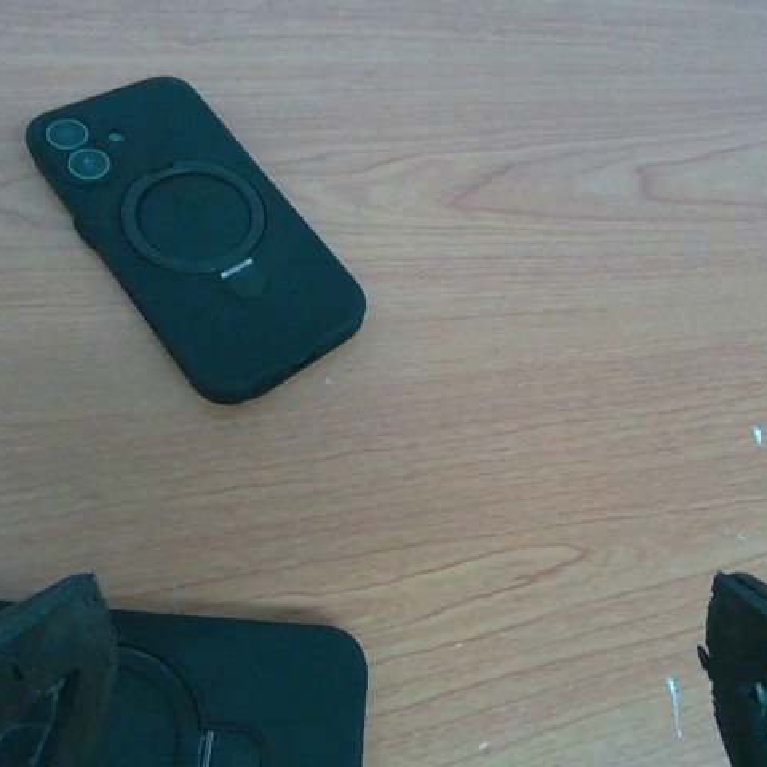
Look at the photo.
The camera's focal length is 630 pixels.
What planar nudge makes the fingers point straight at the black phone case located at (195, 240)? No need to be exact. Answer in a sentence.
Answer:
The planar move that aligns the end effector with the black phone case located at (195, 240) is 8 centimeters to the left and 2 centimeters up.
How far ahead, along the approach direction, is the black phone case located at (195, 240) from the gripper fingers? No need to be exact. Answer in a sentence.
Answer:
The remaining forward travel before the fingers are even with the black phone case located at (195, 240) is 17 centimeters.
